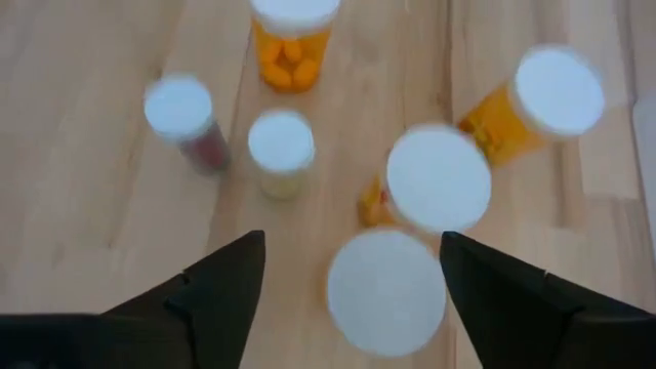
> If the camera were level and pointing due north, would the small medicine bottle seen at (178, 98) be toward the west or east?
west
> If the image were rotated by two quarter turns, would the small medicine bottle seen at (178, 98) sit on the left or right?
right
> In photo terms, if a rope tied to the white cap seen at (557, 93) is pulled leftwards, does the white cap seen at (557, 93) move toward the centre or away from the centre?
toward the centre
